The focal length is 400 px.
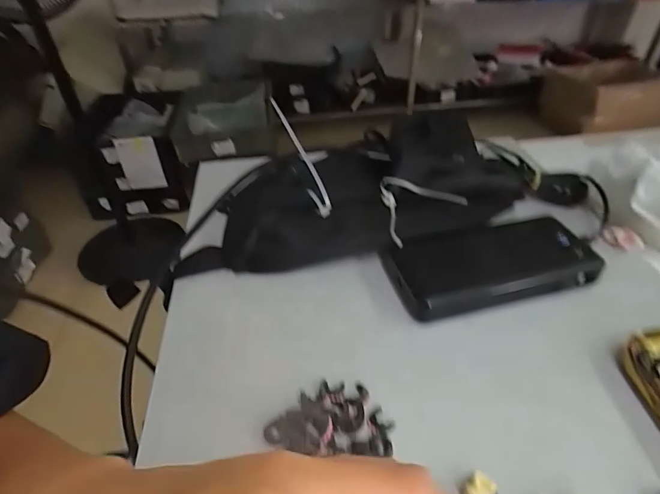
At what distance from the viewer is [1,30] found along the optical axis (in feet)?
5.769

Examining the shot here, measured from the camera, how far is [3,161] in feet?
5.161

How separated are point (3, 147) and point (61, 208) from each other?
1.013ft

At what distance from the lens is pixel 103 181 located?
64.13 inches

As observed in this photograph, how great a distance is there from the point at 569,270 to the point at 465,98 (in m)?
2.526

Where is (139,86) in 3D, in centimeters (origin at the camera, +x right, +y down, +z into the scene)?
(-95.1, -80.1, 201.3)

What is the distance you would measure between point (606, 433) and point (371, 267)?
0.608 feet

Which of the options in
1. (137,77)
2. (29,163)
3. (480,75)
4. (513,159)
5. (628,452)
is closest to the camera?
(628,452)

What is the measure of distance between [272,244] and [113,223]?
156.8 centimetres

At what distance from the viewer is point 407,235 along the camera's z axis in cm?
34.7

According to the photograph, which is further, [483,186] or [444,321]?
[483,186]

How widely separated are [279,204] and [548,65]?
271.7 cm

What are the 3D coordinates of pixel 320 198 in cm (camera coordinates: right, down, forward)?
(-0.8, -4.1, 34.0)

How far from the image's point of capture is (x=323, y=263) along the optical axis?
337 mm

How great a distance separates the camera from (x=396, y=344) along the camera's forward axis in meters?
0.285

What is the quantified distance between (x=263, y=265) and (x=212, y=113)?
163.2 centimetres

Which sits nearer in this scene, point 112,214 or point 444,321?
point 444,321

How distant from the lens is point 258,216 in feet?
1.098

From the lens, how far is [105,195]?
5.435 feet

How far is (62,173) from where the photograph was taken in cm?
163.4

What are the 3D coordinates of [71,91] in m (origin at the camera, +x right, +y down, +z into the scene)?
(-0.726, -0.438, 1.133)

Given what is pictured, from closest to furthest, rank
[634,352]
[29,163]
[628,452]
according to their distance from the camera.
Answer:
[628,452], [634,352], [29,163]

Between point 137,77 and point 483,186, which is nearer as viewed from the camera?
point 483,186
